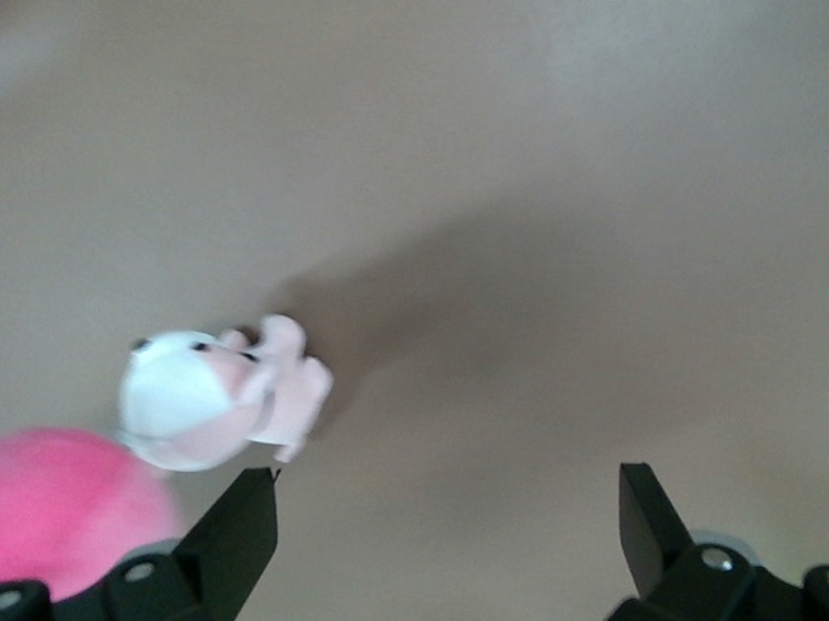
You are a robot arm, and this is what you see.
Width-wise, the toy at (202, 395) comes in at 9.7 centimeters.
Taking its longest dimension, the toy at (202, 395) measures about 18.9 centimeters.
